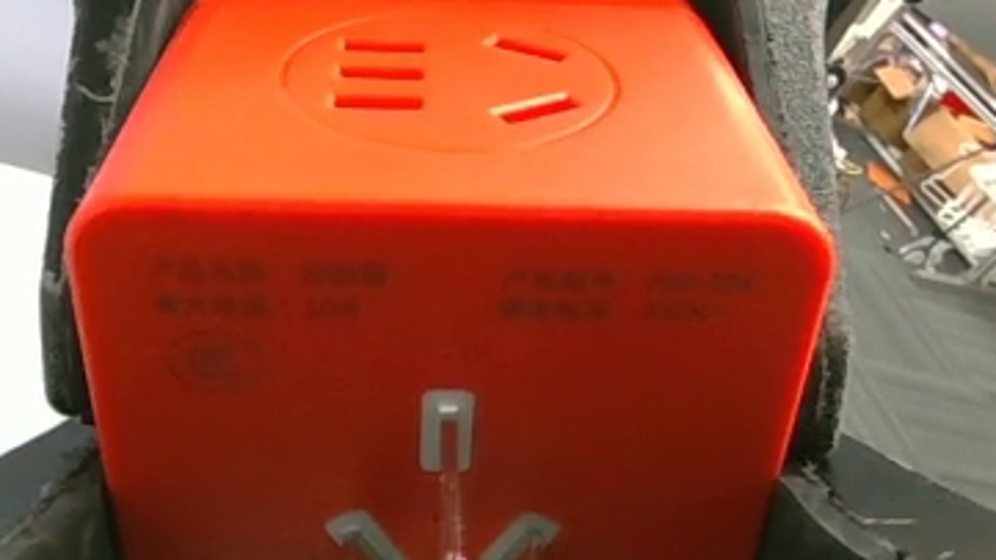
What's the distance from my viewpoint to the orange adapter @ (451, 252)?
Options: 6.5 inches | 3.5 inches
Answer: 3.5 inches
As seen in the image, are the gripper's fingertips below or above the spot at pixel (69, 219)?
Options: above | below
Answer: below
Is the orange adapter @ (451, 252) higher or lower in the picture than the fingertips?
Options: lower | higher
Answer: higher
